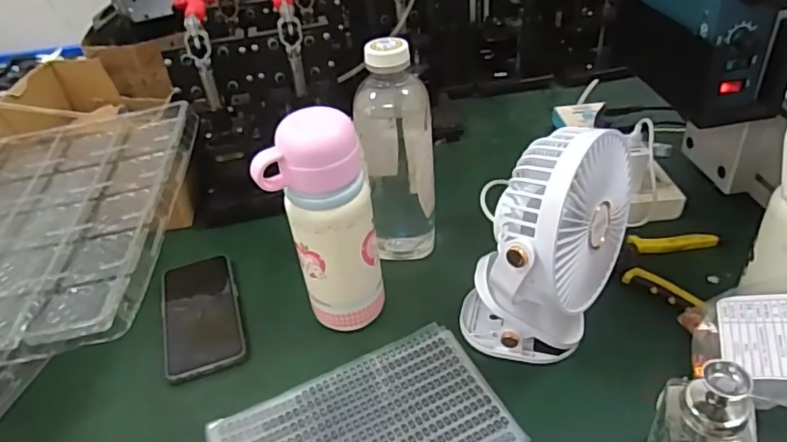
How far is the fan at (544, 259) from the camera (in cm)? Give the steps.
Opposite edges: (592, 128), (511, 361)
Actual size ≈ 21.0 cm
Size in the image = √((592 − 511)² + (361 − 128)²) = 247 px
Focal length ≈ 560 px
Distance = focal length × actual size / size in the image = 560 × 21.0 / 247 = 47.6 cm
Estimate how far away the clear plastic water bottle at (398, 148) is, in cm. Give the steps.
Opposite edges: (388, 37), (399, 260)
Actual size ≈ 22.5 cm
Size in the image = √((399 − 388)² + (260 − 37)²) = 223 px
Distance = focal length × actual size / size in the image = 560 × 22.5 / 223 = 56.5 cm
